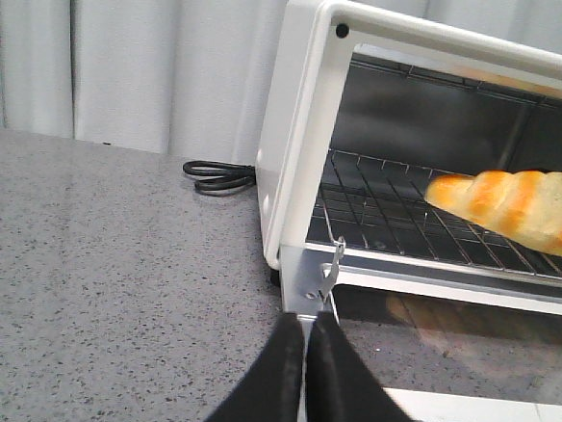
1. The bread located at <544, 211>, relative to the gripper: left side or right side?
A) left
B) right
B)
2. In gripper-forward terms, how far away is the bread located at <544, 211> from the tips?
A) 33 centimeters
B) 8 centimeters
C) 21 centimeters
D) 13 centimeters
C)
